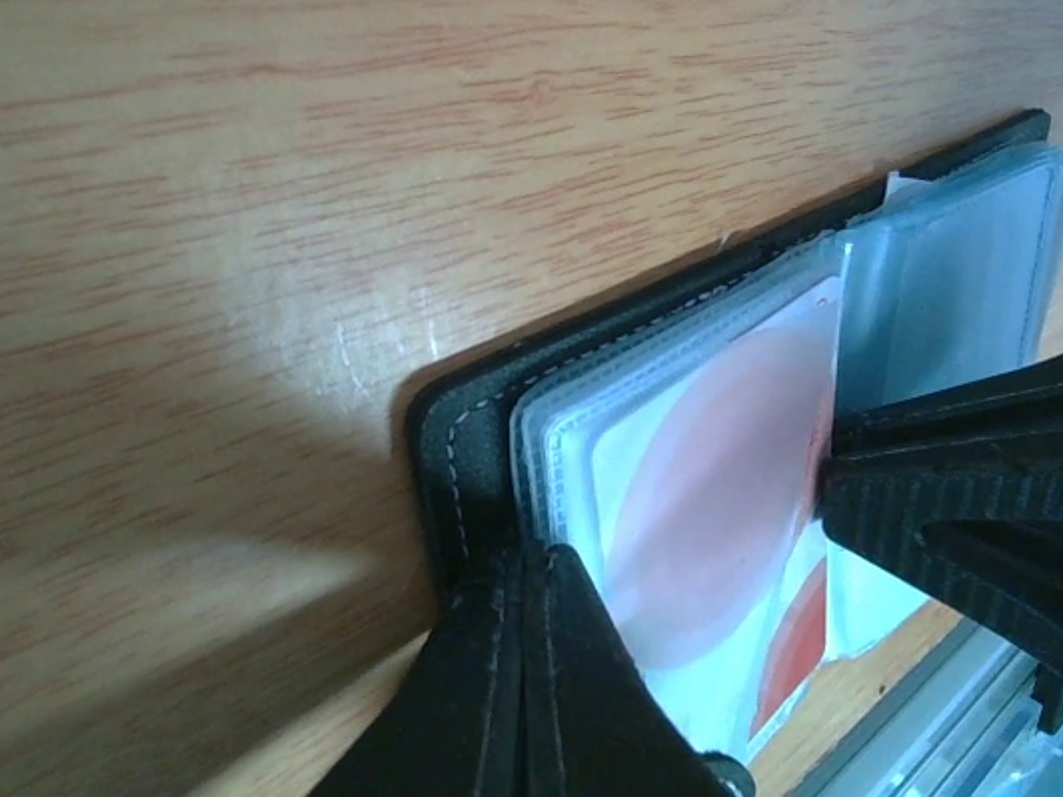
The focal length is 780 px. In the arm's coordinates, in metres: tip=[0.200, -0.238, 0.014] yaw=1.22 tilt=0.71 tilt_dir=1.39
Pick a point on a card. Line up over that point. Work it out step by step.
Card: pixel (718, 478)
Where the gripper would land: (490, 562)
Offset right in the picture ≈ 0.031 m
Offset up in the picture ≈ 0.005 m
Picture right, in the arm's axes = (cos(yaw), sin(yaw)) = (cos(1.22), sin(1.22)) = (0.344, 0.939)
Picture up, in the arm's axes = (-sin(yaw), cos(yaw)) = (-0.939, 0.344)
Move = offset right × picture right + offset up × picture up = 0.031 × (0.344, 0.939) + 0.005 × (-0.939, 0.344) = (0.006, 0.031) m
New position = tip + move = (0.200, -0.238) + (0.006, 0.031) = (0.206, -0.207) m
Distance to move = √(0.006² + 0.031²) = 0.032 m
Already lined up (within 0.02 m)? 0.032 ≥ 0.02, so no
